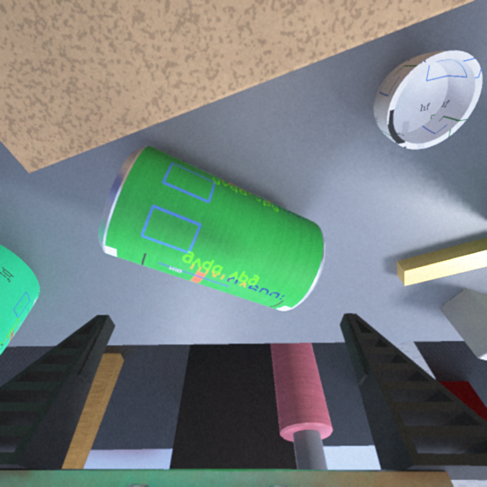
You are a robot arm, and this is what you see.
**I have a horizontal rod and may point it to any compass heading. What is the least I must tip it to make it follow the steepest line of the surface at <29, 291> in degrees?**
84°

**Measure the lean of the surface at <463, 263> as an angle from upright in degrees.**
90°

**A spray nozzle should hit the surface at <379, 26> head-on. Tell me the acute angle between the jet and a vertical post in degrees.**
0°

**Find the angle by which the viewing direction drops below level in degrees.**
53°

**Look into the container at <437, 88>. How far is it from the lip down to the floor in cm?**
1.8 centimeters

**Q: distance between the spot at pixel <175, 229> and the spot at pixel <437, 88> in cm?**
16.1 centimeters

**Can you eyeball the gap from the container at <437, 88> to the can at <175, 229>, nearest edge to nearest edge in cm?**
6.2 centimeters

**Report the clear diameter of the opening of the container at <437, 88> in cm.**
3.8 centimeters

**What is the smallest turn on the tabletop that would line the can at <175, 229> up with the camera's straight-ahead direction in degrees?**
62°

